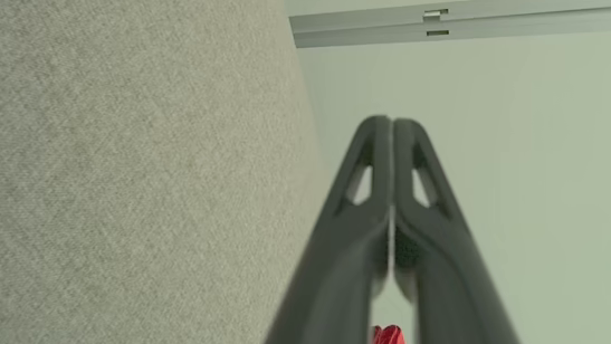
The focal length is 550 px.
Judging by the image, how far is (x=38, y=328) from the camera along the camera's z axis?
19.5 centimetres

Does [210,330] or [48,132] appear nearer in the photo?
[48,132]

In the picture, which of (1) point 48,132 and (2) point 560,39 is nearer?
(1) point 48,132

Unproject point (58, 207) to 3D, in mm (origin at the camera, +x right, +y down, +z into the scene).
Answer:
(-84, 11, 199)

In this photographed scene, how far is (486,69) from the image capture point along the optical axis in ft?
2.668

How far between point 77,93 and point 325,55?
2.204 feet

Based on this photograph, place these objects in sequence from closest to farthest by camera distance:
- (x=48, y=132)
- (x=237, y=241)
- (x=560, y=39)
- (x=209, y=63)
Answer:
(x=48, y=132) < (x=209, y=63) < (x=237, y=241) < (x=560, y=39)

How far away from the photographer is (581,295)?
1.136m

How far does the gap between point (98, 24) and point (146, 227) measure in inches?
3.45

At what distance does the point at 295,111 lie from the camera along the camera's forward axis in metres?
0.456

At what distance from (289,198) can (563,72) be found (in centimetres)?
58.1

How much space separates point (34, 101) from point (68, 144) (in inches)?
0.82

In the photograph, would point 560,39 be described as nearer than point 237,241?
No

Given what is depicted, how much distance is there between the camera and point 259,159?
14.22 inches

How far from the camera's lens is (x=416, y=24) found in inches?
30.58

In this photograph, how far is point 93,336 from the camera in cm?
21.9

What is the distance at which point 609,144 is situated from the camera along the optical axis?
2.851 ft

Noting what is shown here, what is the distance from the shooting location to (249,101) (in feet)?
1.141

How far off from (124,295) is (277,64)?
0.734ft

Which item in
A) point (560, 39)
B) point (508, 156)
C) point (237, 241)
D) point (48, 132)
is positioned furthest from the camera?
point (508, 156)

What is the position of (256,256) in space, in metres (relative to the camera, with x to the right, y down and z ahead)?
(-0.029, 0.052, 0.356)

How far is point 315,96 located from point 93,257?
710mm

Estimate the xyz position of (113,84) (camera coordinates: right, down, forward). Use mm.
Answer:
(-75, -35, 221)
